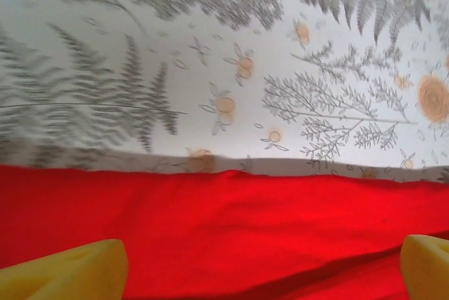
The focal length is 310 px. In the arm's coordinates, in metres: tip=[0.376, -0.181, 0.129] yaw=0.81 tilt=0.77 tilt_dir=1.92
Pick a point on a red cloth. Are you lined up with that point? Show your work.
Red cloth: pixel (232, 249)
Where the gripper would land if it went straight down: (194, 230)
Offset right in the picture ≈ 0.025 m
Offset up in the picture ≈ -0.012 m
Picture right, in the arm's axes = (cos(yaw), sin(yaw)) = (cos(0.81), sin(0.81)) = (0.689, 0.724)
Picture up, in the arm's axes = (-sin(yaw), cos(yaw)) = (-0.724, 0.689)
Move = offset right × picture right + offset up × picture up = 0.025 × (0.689, 0.724) + (-0.012) × (-0.724, 0.689) = (0.026, 0.010) m
Target = tip + move = (0.376, -0.181) + (0.026, 0.010) = (0.402, -0.171) m
Distance to move = √(0.026² + 0.010²) = 0.028 m
Lined up (within 0.02 m)? 0.028 ≥ 0.02, so no
